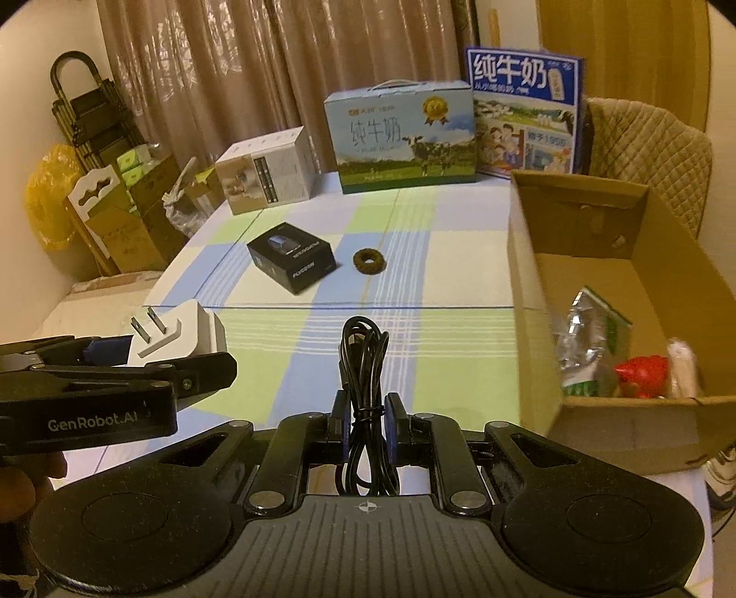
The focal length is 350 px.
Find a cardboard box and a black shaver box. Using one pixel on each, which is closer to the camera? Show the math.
Cardboard box: at (267, 171), depth ≈ 63.0 cm
Black shaver box: at (292, 256), depth ≈ 46.5 cm
Depths: 46.5 < 63.0
Closer to the camera: black shaver box
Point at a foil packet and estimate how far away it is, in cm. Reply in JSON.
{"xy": [594, 339], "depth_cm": 28.5}
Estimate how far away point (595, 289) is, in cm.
38.8
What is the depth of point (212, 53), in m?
1.15
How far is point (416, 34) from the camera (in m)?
1.05
